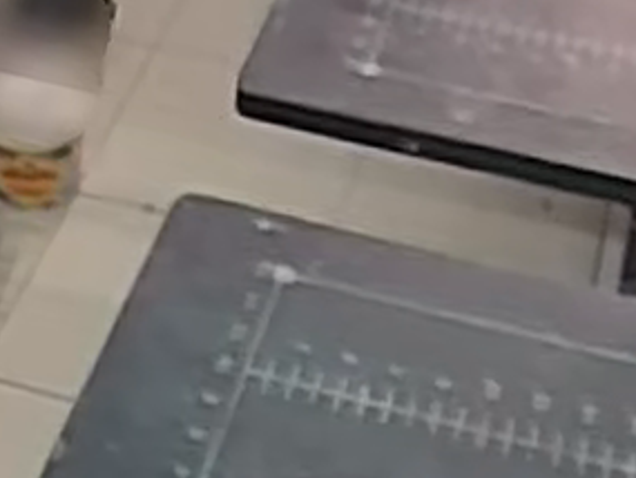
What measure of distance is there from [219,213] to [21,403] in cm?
100.3

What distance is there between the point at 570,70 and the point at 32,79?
47.69 inches

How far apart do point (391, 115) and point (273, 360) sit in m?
0.180

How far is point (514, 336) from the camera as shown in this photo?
0.732 m

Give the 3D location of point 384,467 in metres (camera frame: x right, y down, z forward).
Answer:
(0.026, 0.088, 0.675)

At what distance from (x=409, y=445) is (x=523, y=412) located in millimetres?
51

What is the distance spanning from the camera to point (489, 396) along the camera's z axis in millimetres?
707

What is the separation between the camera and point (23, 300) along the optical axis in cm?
181.8

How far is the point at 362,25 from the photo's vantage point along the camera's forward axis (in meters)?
0.884

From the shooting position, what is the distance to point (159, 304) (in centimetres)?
73.4

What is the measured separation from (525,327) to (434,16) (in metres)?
0.216

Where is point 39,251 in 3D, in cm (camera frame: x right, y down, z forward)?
(-30.0, 1.3, 186.3)

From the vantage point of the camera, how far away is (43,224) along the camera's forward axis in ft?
6.135

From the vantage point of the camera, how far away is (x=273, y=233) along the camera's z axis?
30.42 inches

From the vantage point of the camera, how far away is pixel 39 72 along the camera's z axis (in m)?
1.993

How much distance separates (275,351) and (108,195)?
1.223m

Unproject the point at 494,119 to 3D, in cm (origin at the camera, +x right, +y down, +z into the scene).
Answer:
(8.4, -5.7, 82.9)

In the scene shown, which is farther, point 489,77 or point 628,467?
point 489,77

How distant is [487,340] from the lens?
0.730 metres
